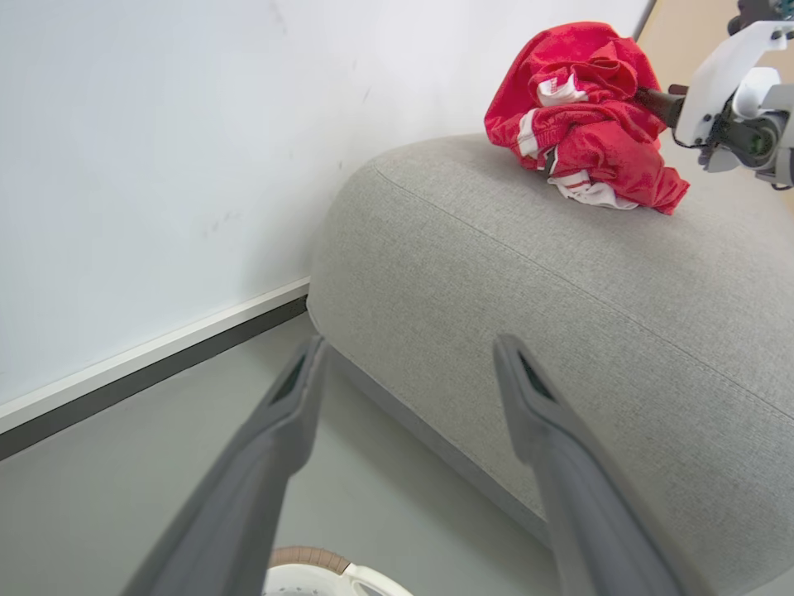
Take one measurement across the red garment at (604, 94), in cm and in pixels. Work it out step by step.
Physical span: about 12.9 cm
Endpoints: (580, 171), (623, 39)
Span in the image = sqrt((623 - 580)^2 + (171 - 39)^2) = 139 px
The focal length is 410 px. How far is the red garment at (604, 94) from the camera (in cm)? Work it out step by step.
Depth = focal length * physical span / span in the image = 410 * 12.9 / 139 = 38.1 cm
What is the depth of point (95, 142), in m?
0.333
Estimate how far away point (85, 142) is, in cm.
32.7
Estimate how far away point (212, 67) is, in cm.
37.3
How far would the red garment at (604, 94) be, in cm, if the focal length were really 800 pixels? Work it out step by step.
Depth = focal length * physical span / span in the image = 800 * 12.9 / 139 = 74.2 cm
